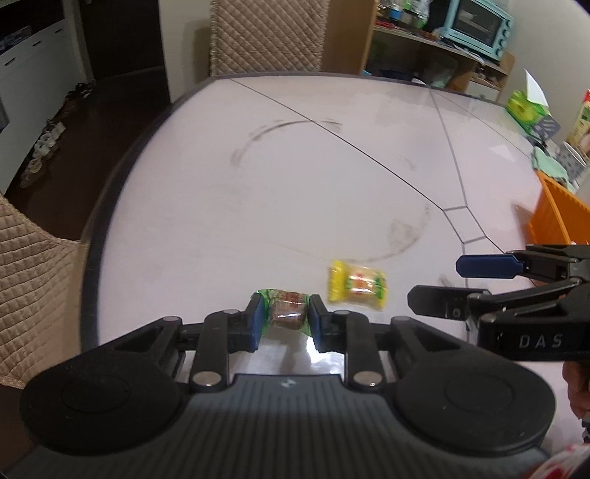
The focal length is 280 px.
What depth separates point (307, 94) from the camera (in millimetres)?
389

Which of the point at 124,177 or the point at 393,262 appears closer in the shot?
the point at 393,262

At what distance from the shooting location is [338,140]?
0.317m

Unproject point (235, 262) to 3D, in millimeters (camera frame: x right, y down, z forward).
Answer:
(-41, 23, 210)

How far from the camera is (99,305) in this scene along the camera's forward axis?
0.175m

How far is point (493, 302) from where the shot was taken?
111 millimetres

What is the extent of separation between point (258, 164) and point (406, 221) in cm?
16.1

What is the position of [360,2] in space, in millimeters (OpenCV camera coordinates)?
(256, -817, 692)

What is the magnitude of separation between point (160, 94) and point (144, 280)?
211.0 centimetres

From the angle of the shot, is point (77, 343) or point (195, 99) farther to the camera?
point (195, 99)

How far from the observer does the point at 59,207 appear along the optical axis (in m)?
1.097

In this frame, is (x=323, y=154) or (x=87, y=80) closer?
(x=323, y=154)

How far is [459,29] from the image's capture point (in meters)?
0.775

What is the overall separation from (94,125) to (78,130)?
0.517 feet

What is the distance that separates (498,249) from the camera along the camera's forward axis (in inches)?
9.51

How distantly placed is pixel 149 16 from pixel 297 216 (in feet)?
8.674

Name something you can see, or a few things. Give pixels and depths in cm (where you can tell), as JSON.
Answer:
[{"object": "green-wrapped brown candy", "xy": [287, 308], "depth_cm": 14.0}, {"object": "scuffed white table", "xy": [295, 177], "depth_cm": 27.1}, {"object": "orange plastic bin", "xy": [553, 217]}]

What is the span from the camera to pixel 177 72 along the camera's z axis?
1039 mm
